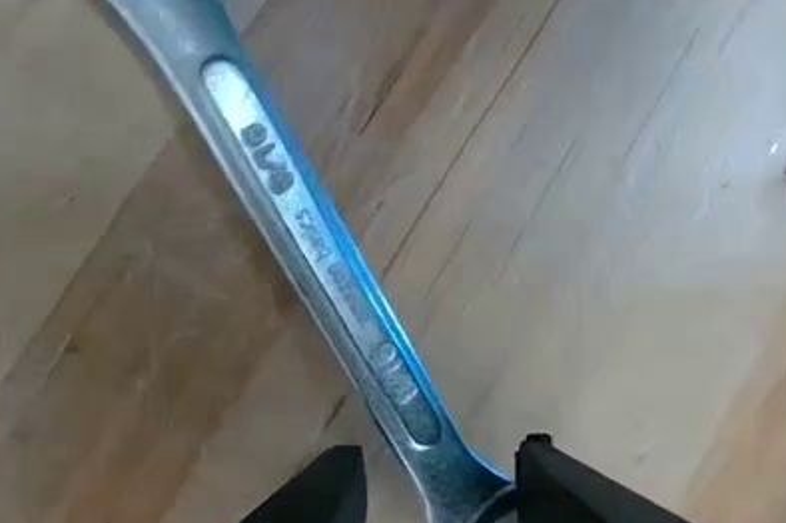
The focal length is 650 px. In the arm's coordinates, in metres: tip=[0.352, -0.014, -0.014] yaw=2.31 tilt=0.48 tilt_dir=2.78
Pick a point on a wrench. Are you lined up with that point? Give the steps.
Wrench: at (330, 278)
Spot straight below the gripper: (442, 469)
Offset right in the image ≈ -0.022 m
Offset up in the image ≈ 0.032 m
Image right, in the arm's axes = (cos(yaw), sin(yaw)) = (cos(2.31), sin(2.31)) = (-0.674, 0.739)
Image up, in the arm's axes = (-sin(yaw), cos(yaw)) = (-0.739, -0.674)
Move = offset right × image right + offset up × image up = -0.022 × (-0.674, 0.739) + 0.032 × (-0.739, -0.674) = (-0.009, -0.038) m
New position = tip + move = (0.352, -0.014) + (-0.009, -0.038) = (0.343, -0.052) m
Distance to move = √((-0.009)² + (-0.038)²) = 0.039 m
Lined up (within 0.02 m)? 0.039 ≥ 0.02, so no
